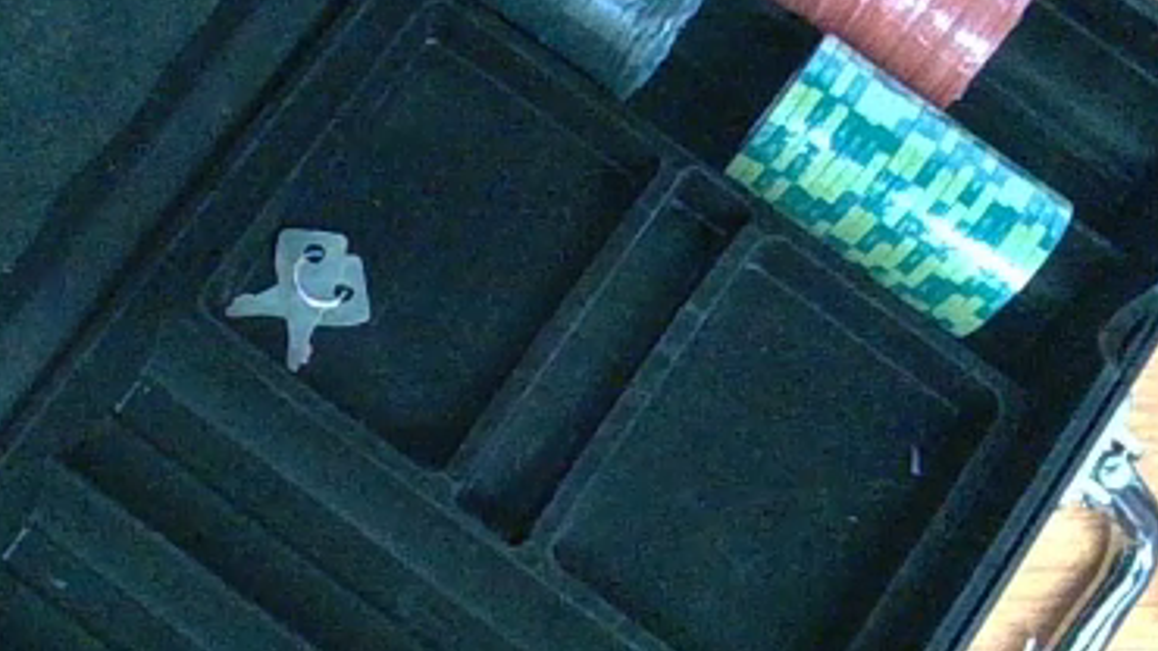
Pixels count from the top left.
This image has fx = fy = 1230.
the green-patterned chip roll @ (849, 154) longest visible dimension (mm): 67
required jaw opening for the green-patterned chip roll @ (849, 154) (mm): 36
